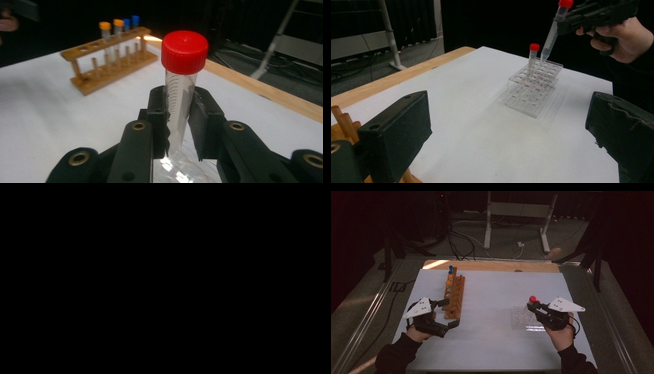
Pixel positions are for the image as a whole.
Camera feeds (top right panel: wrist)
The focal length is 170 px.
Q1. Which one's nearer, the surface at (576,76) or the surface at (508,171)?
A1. surface at (508,171)

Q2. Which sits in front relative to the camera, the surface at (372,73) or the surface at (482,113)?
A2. surface at (482,113)

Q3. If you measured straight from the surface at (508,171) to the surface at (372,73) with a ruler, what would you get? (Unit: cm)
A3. 189.0

